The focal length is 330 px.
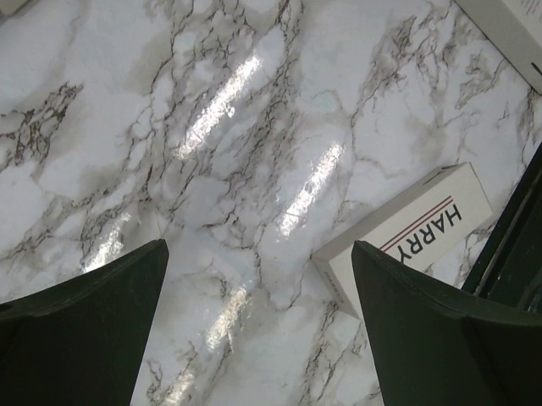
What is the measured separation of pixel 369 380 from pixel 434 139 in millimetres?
239

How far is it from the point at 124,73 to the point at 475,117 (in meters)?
0.338

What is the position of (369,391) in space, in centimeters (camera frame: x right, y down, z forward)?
(8.8, 16.9, 30.1)

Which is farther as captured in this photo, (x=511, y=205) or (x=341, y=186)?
(x=511, y=205)

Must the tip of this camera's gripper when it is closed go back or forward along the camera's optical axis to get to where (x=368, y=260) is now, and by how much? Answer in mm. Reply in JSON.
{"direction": "back", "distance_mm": 22}

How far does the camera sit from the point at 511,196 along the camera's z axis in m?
0.361

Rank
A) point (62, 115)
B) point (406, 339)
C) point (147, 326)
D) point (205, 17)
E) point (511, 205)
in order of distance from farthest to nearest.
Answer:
1. point (511, 205)
2. point (205, 17)
3. point (62, 115)
4. point (147, 326)
5. point (406, 339)

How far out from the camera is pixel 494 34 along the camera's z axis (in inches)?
13.52

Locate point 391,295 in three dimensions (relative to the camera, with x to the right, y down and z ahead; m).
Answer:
(0.037, 0.028, 0.103)

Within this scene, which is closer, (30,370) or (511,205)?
(30,370)

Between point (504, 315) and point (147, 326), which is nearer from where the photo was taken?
point (504, 315)

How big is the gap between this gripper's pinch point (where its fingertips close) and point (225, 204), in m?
0.121

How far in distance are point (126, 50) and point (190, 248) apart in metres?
0.155

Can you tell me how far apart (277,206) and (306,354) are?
12.9 cm

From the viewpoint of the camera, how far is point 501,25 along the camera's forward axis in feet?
1.091

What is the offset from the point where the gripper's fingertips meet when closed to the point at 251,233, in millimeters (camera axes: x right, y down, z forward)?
(-11, 2, 121)

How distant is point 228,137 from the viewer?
266 millimetres

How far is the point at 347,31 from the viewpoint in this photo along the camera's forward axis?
30.0 centimetres

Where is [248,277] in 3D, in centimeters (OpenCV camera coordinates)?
(-2.0, 5.7, 26.8)

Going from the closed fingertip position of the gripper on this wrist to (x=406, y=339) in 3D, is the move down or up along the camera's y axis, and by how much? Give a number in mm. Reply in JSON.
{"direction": "down", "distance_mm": 18}

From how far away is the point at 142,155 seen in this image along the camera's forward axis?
0.246m

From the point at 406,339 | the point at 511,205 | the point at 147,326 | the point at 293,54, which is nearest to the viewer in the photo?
the point at 406,339

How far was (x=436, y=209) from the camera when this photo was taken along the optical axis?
0.935 ft

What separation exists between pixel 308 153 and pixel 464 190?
0.144 meters

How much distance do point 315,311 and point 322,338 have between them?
0.99 inches

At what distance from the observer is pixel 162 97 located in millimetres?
251

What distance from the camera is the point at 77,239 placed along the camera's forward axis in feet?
0.760
